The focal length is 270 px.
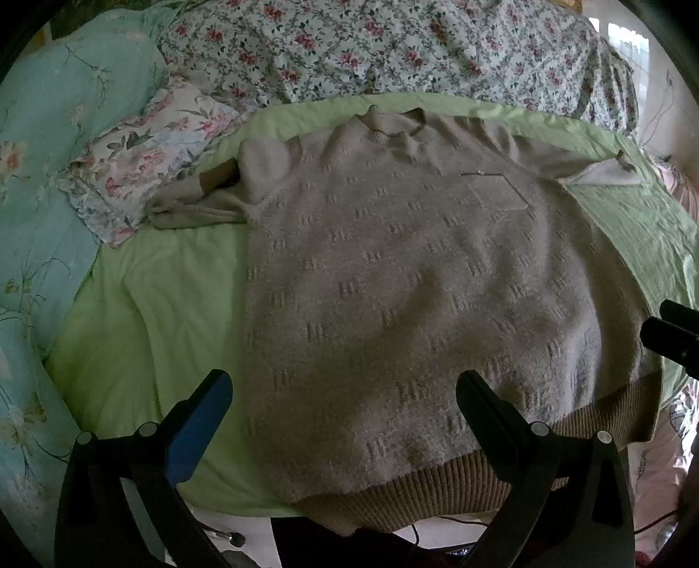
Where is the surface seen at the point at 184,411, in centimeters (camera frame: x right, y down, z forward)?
(-5.2, 3.9, 7.0)

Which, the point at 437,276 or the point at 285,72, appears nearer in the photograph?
the point at 437,276

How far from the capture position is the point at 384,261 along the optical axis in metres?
0.267

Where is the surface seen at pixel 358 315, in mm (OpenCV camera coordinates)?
(12, 20, 236)

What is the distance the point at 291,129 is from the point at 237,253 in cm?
30.9

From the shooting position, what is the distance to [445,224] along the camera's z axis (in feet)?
0.950

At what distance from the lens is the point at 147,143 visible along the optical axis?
0.346m

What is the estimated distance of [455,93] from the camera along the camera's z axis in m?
0.482

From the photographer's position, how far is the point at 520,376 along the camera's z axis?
171 mm

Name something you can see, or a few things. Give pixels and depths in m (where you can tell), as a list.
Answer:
- beige knit sweater (393,284): 0.250 m
- floral pillow (149,153): 0.351 m
- chest pocket (498,192): 0.317 m
- floral quilt (371,44)
- turquoise quilt (44,175)
- green sheet (144,315): 0.261 m

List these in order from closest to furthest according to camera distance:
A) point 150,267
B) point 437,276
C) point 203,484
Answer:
point 203,484 → point 437,276 → point 150,267

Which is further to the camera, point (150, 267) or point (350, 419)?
point (150, 267)

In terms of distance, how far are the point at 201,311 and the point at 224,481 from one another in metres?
0.175

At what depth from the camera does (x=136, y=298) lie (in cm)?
27.6

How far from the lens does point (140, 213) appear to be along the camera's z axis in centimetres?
37.3

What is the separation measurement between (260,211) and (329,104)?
0.349 metres

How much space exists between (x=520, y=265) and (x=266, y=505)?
1.083ft

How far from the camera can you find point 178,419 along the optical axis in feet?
0.219
